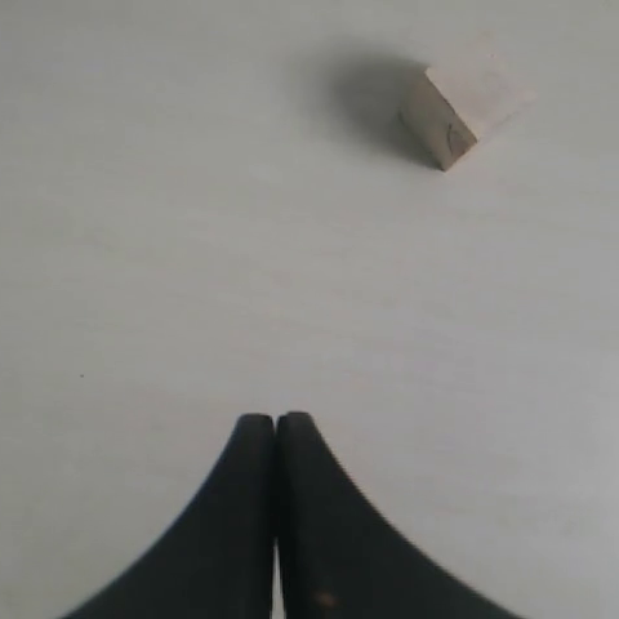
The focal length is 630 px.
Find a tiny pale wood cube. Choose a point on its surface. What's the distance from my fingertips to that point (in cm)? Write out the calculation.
Where the fingertips would meet: at (275, 464), depth ≈ 12.0 cm
Tiny pale wood cube: at (466, 96), depth ≈ 28.3 cm
Ahead = object depth - fingertip depth = 28.3 - 12.0 = 16.3 cm
Right of the fingertips ≈ 8.7 cm
Down from the fingertips ≈ -11.8 cm
Total distance = √(ahead² + right² + down²) = √(16.3² + 8.7² + (-11.8)²) = 21.9 cm
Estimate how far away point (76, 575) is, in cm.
26.8
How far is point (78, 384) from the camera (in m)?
0.283
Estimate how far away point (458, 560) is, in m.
0.282
